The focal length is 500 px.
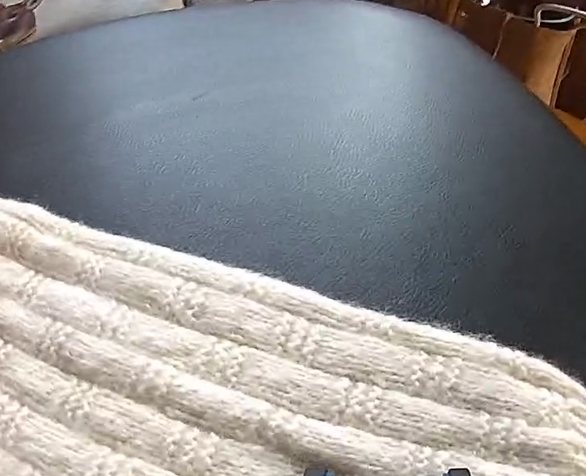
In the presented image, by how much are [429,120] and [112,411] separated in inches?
7.92

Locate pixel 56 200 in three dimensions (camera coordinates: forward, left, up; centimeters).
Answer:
(20.2, 10.4, 2.1)

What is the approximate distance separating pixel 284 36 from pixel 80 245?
211mm

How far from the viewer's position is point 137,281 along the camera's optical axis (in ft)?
0.500

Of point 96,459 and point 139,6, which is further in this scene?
point 139,6

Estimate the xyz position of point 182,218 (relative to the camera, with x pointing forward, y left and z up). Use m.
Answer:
(0.191, 0.043, 0.009)

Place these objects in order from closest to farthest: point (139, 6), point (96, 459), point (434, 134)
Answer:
1. point (96, 459)
2. point (434, 134)
3. point (139, 6)

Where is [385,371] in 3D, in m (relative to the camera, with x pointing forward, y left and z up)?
(0.131, -0.025, -0.036)

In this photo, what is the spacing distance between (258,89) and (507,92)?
14.9 centimetres

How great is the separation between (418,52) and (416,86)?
0.053m

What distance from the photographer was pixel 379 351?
0.443 feet

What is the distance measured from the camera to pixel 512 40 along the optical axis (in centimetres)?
77.5

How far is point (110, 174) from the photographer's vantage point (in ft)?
0.695

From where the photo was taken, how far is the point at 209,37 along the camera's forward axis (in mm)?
313

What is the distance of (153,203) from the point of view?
19.8 centimetres

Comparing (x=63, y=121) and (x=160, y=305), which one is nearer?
(x=160, y=305)

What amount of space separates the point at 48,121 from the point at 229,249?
0.494 feet

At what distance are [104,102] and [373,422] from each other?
8.80 inches

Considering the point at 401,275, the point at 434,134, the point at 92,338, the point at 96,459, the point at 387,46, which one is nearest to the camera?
the point at 96,459

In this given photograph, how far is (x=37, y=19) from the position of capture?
1.770 feet

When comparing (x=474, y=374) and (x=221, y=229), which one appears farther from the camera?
(x=221, y=229)

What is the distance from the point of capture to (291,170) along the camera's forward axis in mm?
213

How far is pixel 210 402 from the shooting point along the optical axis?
0.124 m
